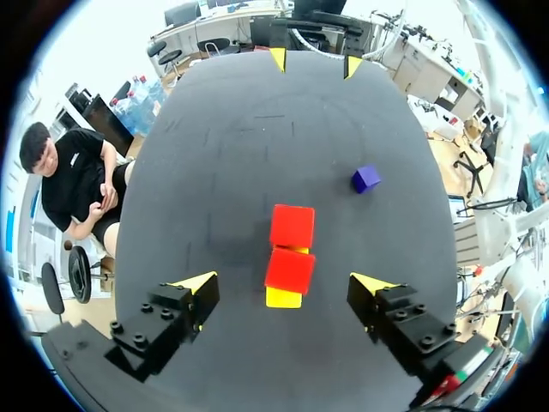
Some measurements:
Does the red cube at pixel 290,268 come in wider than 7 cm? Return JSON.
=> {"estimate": false}
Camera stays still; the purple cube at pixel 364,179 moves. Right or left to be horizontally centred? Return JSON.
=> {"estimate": "left"}
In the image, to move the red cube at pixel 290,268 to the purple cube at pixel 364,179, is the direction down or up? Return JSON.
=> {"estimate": "up"}
